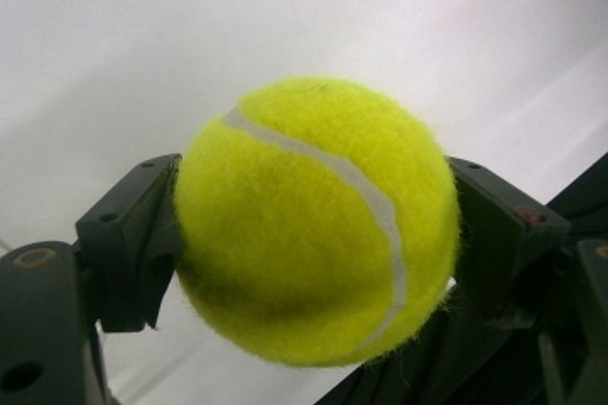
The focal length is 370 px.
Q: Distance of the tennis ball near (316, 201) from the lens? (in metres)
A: Around 0.07 m.
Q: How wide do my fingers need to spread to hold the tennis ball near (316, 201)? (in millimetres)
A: Around 64 mm.
